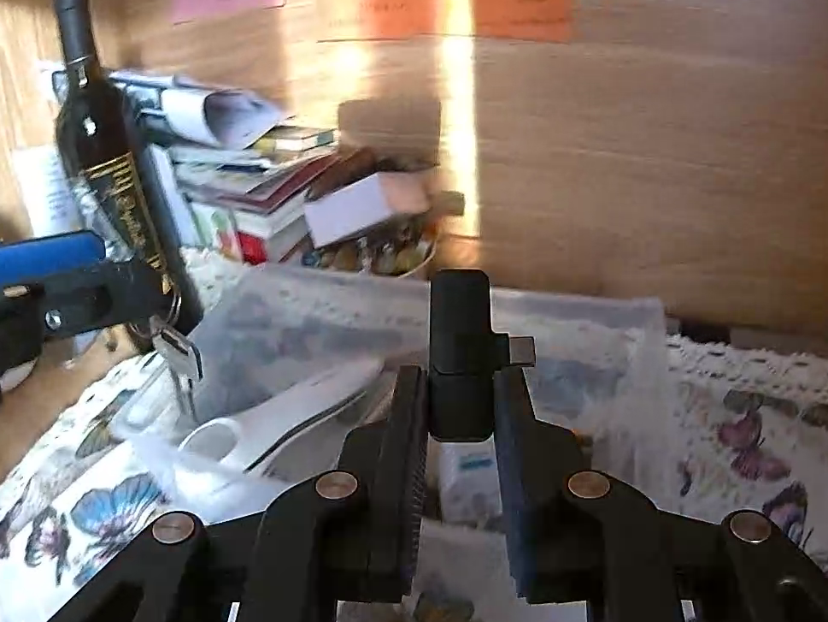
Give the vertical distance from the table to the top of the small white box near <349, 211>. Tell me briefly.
Its top is 9.6 cm up.
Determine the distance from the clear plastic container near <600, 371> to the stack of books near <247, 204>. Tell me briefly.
It comes to 27.6 cm.
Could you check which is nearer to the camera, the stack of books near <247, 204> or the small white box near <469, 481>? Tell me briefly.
It's the small white box.
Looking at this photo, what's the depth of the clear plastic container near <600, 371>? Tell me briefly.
The camera is 33.3 cm from the clear plastic container near <600, 371>.
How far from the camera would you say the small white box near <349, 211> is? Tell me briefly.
It's 37.9 cm away.
